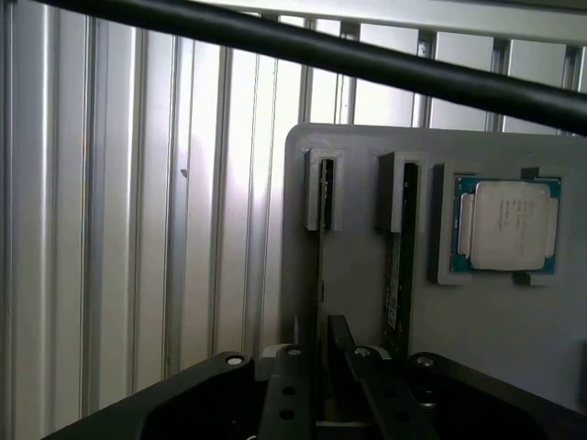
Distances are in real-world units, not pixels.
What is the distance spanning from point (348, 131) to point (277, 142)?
3.5 cm

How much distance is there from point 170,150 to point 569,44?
213 mm

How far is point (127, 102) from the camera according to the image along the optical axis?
174mm

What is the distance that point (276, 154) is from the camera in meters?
0.180

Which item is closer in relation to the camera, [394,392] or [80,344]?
[394,392]

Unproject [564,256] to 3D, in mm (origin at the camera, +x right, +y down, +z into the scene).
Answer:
(133, 16, 175)

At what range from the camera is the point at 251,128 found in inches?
7.06

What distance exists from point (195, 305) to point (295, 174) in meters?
0.084

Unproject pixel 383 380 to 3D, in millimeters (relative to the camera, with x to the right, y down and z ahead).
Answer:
(23, 40, 91)

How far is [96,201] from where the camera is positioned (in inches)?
6.98

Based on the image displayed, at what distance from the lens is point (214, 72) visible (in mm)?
176

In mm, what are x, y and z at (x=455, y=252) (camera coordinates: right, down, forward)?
(77, 13, 170)

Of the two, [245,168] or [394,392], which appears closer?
[394,392]

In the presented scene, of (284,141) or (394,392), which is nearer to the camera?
(394,392)

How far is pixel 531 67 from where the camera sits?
0.609 feet

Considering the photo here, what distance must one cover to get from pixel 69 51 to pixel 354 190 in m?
0.152

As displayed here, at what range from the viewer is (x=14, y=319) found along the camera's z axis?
17.7 centimetres

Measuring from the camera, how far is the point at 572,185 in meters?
0.183

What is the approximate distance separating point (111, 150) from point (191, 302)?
0.085m

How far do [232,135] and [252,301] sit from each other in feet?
0.278

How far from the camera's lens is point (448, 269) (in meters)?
0.172
